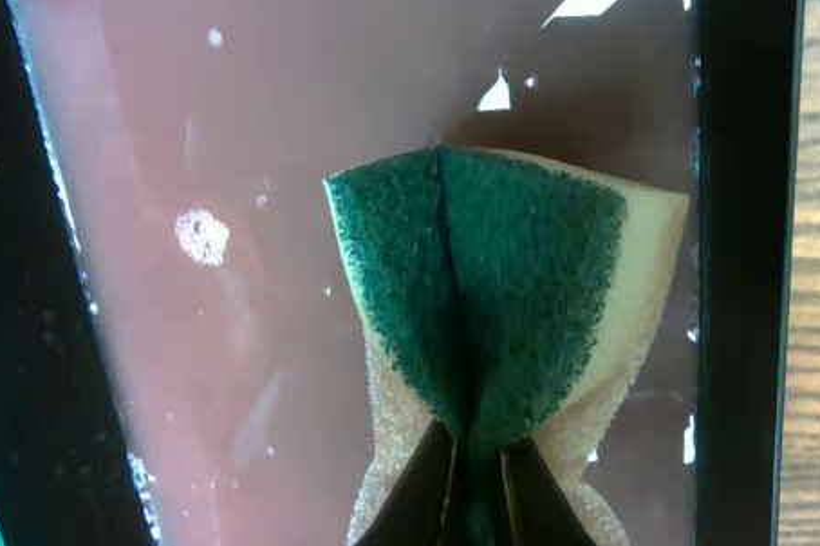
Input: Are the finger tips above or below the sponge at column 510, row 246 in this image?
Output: Below.
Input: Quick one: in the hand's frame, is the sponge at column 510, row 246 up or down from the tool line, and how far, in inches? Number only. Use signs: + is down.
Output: -1.0
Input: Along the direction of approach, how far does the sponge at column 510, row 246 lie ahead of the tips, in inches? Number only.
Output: 0.8
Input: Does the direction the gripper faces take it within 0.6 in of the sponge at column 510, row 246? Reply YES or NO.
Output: NO.
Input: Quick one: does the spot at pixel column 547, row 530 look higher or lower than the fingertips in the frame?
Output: Lower.
